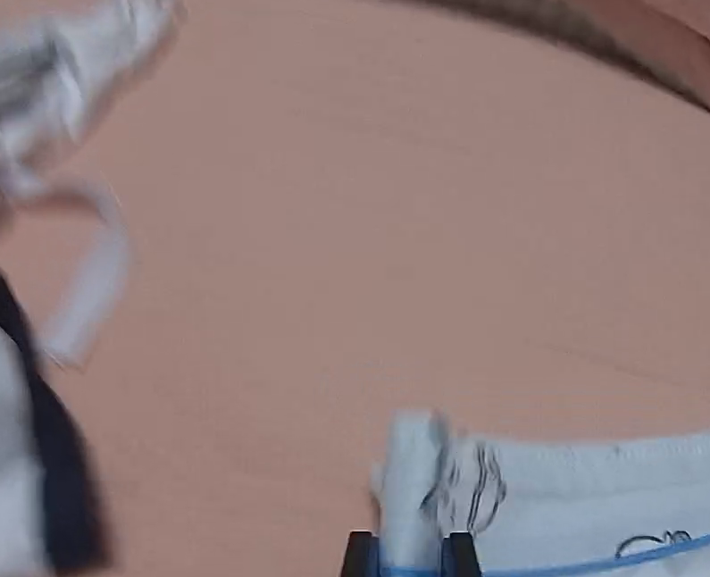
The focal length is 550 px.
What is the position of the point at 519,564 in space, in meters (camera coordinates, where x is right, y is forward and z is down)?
(0.044, 0.131, 0.073)

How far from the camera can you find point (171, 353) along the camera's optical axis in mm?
180

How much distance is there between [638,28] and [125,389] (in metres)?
0.521

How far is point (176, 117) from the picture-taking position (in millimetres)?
284

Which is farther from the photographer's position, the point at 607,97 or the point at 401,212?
the point at 607,97

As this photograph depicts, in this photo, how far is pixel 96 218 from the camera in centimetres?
22.2

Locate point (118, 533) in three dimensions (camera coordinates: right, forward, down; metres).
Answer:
(-0.069, 0.135, 0.065)

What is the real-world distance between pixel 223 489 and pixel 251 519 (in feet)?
0.041

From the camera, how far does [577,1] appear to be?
441 mm

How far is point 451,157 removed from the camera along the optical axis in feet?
0.965

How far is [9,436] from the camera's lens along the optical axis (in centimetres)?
13.1

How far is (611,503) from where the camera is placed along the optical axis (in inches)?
5.75

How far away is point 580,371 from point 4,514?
0.206 m

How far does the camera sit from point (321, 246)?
0.227 meters

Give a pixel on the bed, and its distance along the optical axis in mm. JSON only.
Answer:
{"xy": [415, 197], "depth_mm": 261}

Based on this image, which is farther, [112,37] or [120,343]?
[112,37]

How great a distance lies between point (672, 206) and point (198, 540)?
33.4 cm
